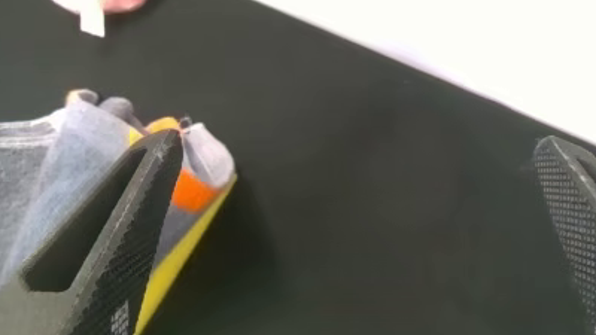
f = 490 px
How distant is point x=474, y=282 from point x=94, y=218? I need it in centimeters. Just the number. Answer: 22.9
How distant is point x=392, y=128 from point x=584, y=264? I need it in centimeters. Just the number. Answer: 25.0
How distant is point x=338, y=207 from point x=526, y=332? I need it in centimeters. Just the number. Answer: 13.1
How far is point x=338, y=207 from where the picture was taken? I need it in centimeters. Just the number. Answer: 31.8
